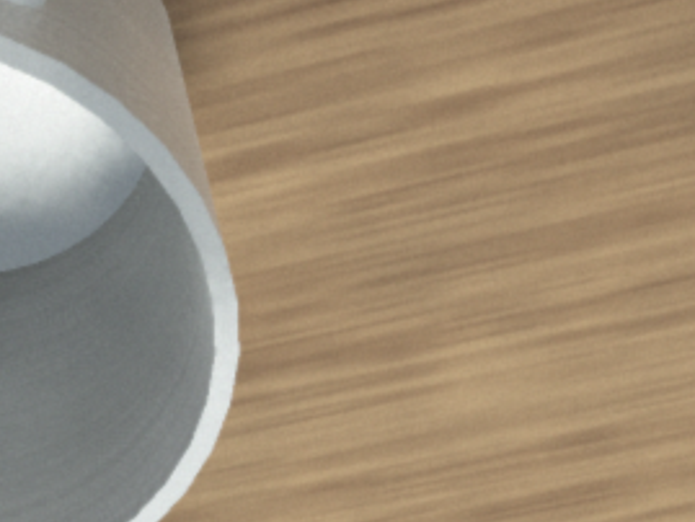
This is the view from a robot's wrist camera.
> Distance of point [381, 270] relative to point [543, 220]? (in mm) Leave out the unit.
37
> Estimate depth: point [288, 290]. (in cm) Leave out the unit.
26.5
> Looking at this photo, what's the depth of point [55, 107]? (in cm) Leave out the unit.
22.9
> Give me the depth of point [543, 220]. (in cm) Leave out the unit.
27.0
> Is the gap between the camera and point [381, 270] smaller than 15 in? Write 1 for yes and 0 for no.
1
